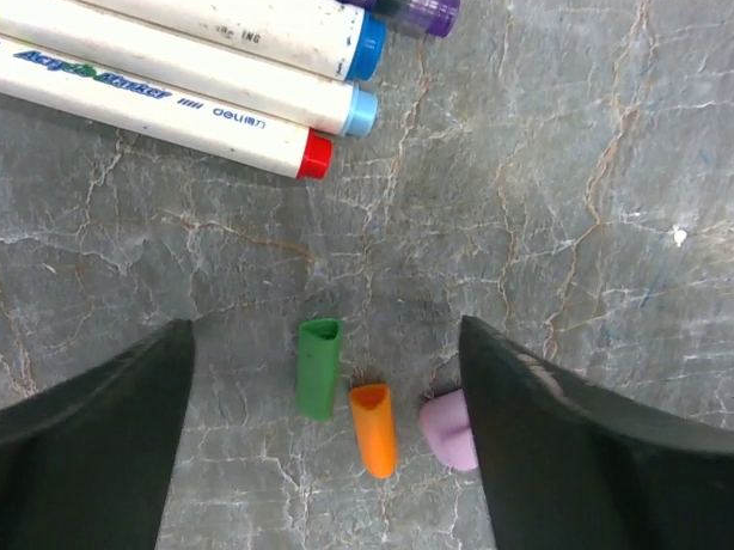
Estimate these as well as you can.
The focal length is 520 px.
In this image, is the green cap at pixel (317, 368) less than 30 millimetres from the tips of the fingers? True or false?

true

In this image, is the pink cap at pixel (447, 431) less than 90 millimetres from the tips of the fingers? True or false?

true

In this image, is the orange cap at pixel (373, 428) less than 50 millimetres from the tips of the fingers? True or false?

true

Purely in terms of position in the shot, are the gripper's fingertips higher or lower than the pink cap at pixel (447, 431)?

higher

